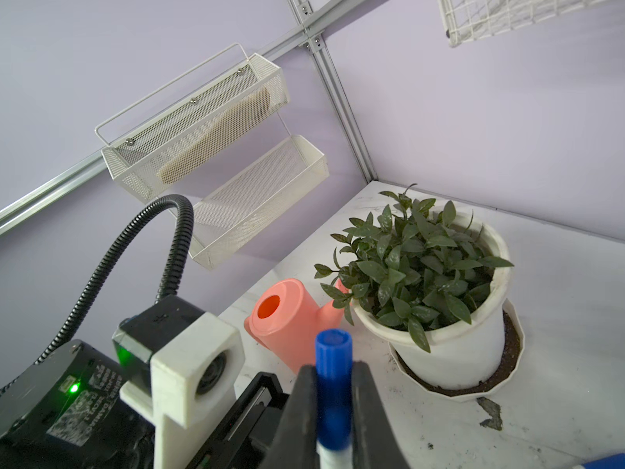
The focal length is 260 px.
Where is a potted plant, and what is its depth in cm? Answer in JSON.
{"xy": [425, 279], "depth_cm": 24.1}
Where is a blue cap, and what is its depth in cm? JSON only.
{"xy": [334, 339], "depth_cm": 8.8}
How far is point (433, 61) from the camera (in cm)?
43.7
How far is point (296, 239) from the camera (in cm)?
76.2
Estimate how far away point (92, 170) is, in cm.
49.4
